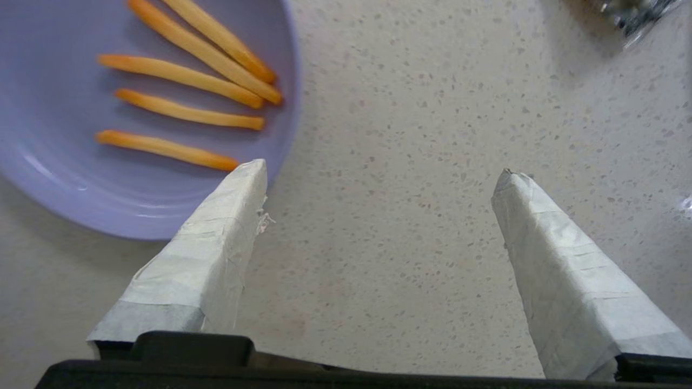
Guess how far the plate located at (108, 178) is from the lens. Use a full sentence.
Relative to the camera, the plate located at (108, 178) sits at a depth of 22.1 cm.

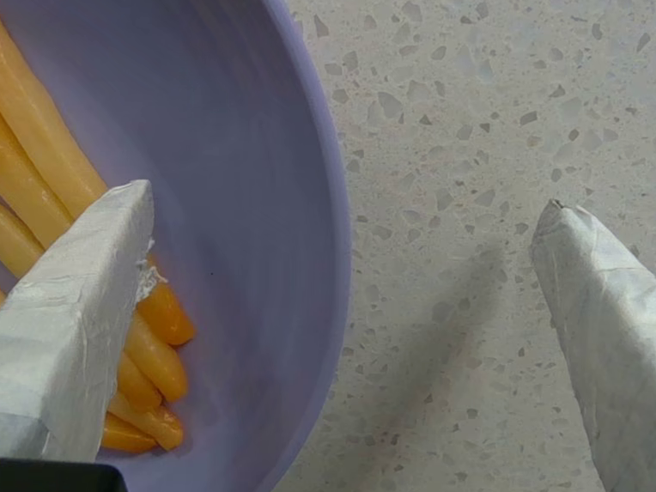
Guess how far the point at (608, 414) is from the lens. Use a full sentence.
Relative to the camera, the point at (608, 414) sits at a depth of 9.6 cm.

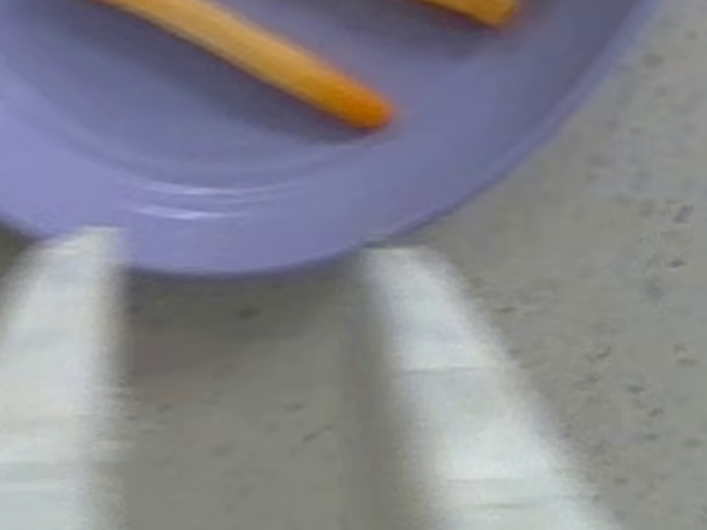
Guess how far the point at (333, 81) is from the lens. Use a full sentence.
Relative to the camera, the point at (333, 81) sits at a depth of 24.4 cm.

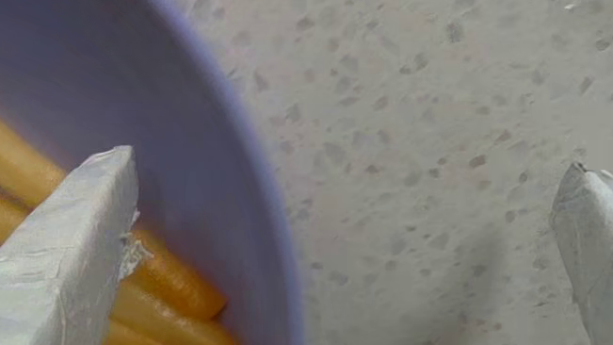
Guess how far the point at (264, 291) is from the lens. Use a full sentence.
Relative to the camera, the point at (264, 291) sits at a depth of 13.5 cm.

